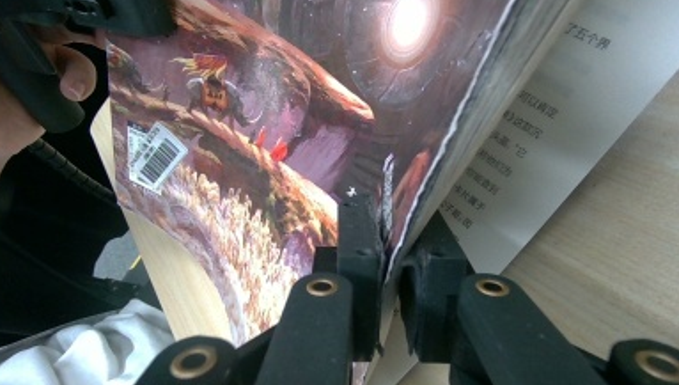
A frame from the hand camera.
[request] Determine the distance from the magazine at pixel (266, 139) to the spot at pixel (243, 176). Use a full sentence.
[reply] The 3D distance between the magazine at pixel (266, 139) and the spot at pixel (243, 176) comes to 2.8 centimeters.
[request] How far away does the magazine at pixel (266, 139) sit from the point where this was shot? Use a full sentence.
[reply] The depth of the magazine at pixel (266, 139) is 14.0 centimeters.
[request] Which of the spot at pixel (202, 158) and the loose inner page at pixel (541, 139) is the camera farther from? Use a full sentence.
[reply] Comparing the loose inner page at pixel (541, 139) and the spot at pixel (202, 158), the more distant object is the spot at pixel (202, 158).
[request] Tell me: the spot at pixel (194, 320) or the spot at pixel (502, 68), which is nearer the camera? Use a full sentence.
[reply] Out of the spot at pixel (194, 320) and the spot at pixel (502, 68), closest to the camera is the spot at pixel (502, 68).
[request] What depth does the camera see the spot at pixel (435, 373) at? Use a full sentence.
[reply] The camera sees the spot at pixel (435, 373) at a depth of 12.9 centimeters.
[request] Find the distance between the spot at pixel (525, 213) and the camera. Use a full sentence.
[reply] The spot at pixel (525, 213) is at a depth of 13.3 centimeters.
